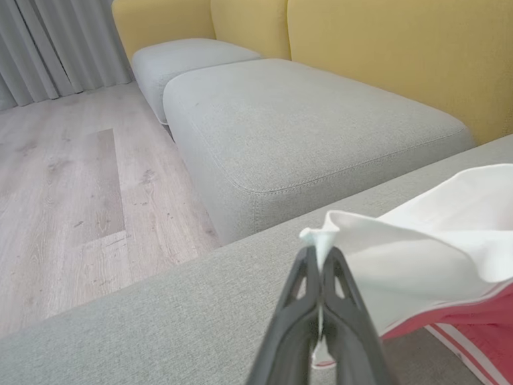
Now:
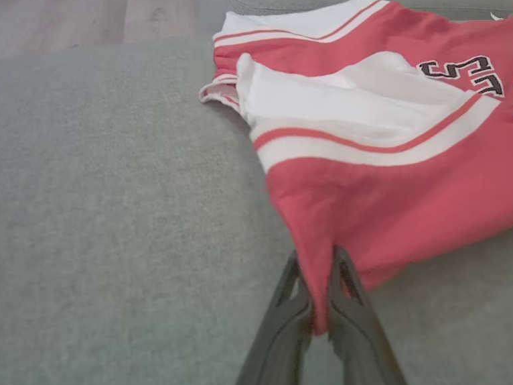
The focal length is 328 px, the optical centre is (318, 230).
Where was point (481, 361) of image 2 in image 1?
out of view
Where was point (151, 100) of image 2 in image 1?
[243, 349]
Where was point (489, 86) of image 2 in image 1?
hidden
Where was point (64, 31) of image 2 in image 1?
[67, 211]
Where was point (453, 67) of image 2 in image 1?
hidden
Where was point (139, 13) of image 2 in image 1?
[131, 178]
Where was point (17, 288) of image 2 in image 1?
out of view
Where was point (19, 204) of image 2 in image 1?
out of view
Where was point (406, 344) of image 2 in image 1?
out of view
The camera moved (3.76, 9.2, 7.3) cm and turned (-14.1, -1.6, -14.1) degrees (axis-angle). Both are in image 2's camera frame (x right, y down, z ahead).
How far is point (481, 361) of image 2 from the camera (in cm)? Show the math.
Same point in image 1: out of view, so can't triangulate
Depth ≈ 11.9 cm
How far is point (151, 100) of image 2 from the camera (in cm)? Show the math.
Same point in image 1: (243, 349)
Lens distortion: small
With the camera's turn undone = (243, 349) rotated by (14.1, 1.6, 14.1) degrees = (240, 245)
Parallax in y = 245 - 100 = 145 px
Pixels from centre = 245 - 230 = 15 px
Depth = (focal length × move down - pixels from centre × move ahead) / parallax = (328 × 9.2 - 15 × 7.3) / 145 = (3017.6 - 109.5) / 145 = 2908.1 / 145 = 20.1 cm
